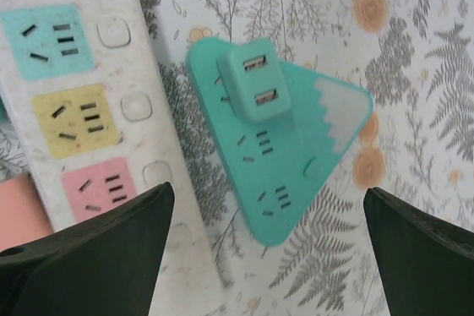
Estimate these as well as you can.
### Reading the picture like a line of English text, which of the teal cube plug at pixel (252, 76) or the white power strip at pixel (83, 96) would you reach first?
the white power strip

### Swinging the camera to the right, is the socket at pixel (76, 120) lost from view later or earlier than the middle of the current shot?
earlier

### Suppose a detector swapped the horizontal pixel positions of the teal cube plug at pixel (252, 76) and the white power strip at pixel (83, 96), with x growing rightward. Would the x-value it gives the white power strip at pixel (83, 96) be too small or too large?
too large

